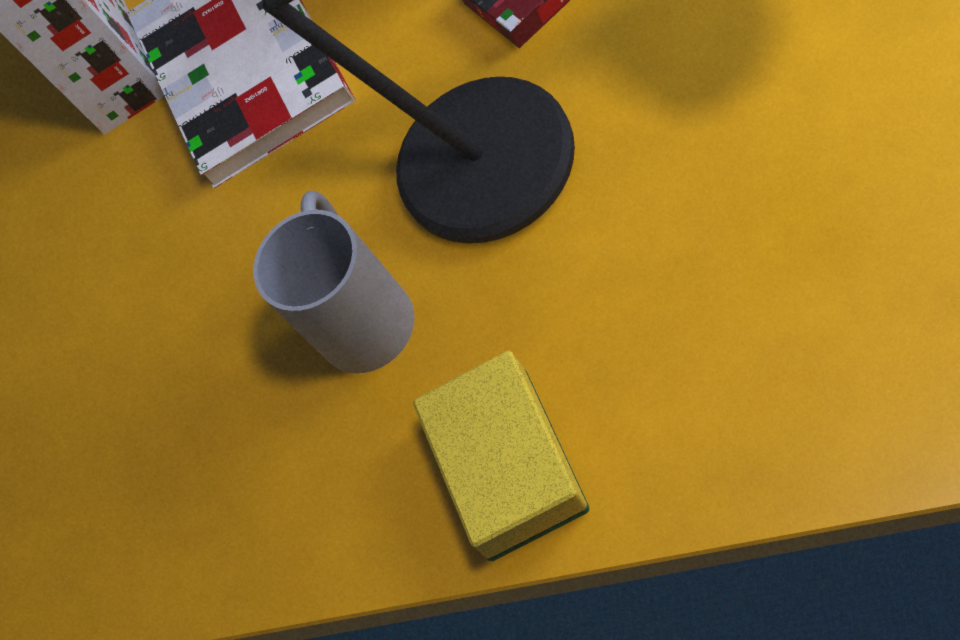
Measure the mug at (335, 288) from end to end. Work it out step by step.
Physical size ~ 12.2 cm
Endpoints: (274, 227), (399, 352)
Size in the image = sqrt((399 - 274)**2 + (352 - 227)**2) = 177 px
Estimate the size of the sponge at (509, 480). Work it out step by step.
Physical size ~ 11.5 cm
Endpoints: (460, 375), (536, 538)
Size in the image = sqrt((536 - 460)**2 + (538 - 375)**2) = 180 px
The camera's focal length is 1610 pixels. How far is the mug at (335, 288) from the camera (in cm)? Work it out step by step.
Distance = focal length * physical size / size in the image = 1610 * 12.2 / 177 = 111.0 cm
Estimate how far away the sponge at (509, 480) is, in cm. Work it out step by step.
Distance = focal length * physical size / size in the image = 1610 * 11.5 / 180 = 102.9 cm
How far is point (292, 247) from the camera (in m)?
1.065
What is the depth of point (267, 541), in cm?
106.8
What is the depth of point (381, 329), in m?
1.065
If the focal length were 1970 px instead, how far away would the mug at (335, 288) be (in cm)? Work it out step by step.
Distance = focal length * physical size / size in the image = 1970 * 12.2 / 177 = 135.8 cm
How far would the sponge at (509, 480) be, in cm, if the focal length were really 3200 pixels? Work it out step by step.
Distance = focal length * physical size / size in the image = 3200 * 11.5 / 180 = 204.4 cm
